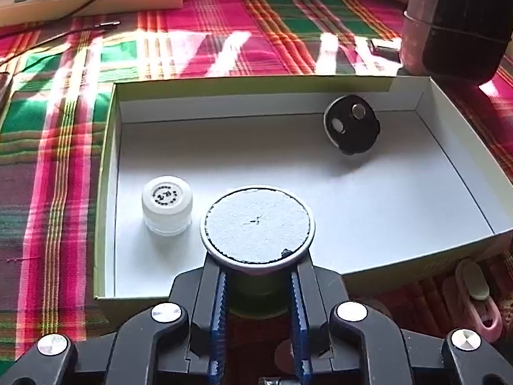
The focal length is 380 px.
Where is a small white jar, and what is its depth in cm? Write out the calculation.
Pixel: (167, 204)
Endpoints: (164, 175), (170, 237)
Span in pixels = sqrt((170 - 164)^2 + (237 - 175)^2) = 62 px
Physical span: about 3.3 cm
Depth = focal length * physical span / span in pixels = 380 * 3.3 / 62 = 20.2 cm
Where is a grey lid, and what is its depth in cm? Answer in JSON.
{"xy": [256, 225], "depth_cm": 10.6}
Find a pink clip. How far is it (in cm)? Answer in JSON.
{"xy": [478, 296], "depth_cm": 15.7}
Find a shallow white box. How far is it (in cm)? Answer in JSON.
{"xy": [463, 150], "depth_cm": 24.3}
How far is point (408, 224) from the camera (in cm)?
21.3
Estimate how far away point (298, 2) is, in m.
0.448
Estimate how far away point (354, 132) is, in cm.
24.7
